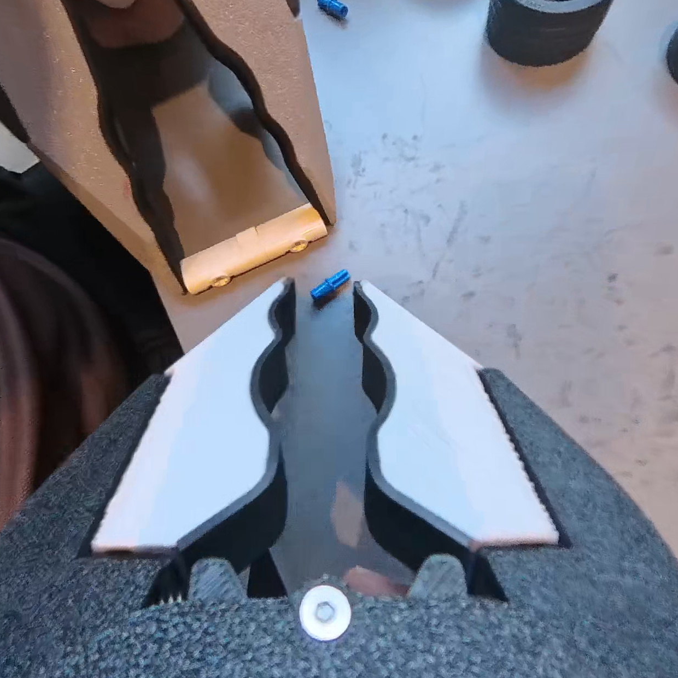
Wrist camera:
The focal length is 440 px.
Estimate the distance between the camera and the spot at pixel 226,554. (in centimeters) 6.8
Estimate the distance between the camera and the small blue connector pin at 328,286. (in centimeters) 15.8
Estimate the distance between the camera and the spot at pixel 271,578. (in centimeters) 17.1
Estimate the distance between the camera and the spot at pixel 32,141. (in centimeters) 12.6
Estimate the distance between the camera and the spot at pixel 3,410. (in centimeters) 18.3
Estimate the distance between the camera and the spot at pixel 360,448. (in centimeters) 14.8
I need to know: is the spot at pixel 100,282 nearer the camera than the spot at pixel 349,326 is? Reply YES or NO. NO
